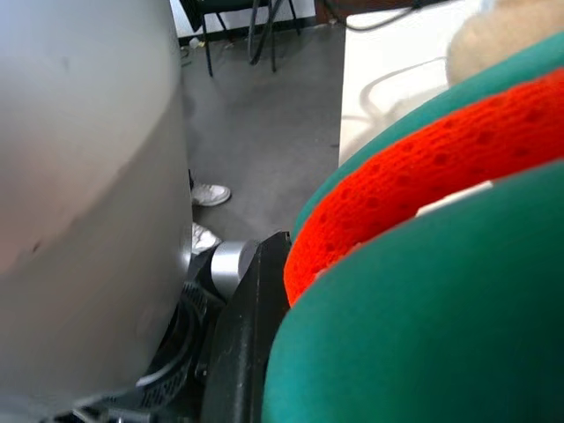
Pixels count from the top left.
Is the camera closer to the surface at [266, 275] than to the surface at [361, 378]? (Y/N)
N
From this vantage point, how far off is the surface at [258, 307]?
About 0.07 m
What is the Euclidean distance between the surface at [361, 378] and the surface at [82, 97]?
About 0.10 m
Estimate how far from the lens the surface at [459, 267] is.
About 0.05 m
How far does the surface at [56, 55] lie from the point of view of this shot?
About 0.10 m
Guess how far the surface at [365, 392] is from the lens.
About 0.05 m
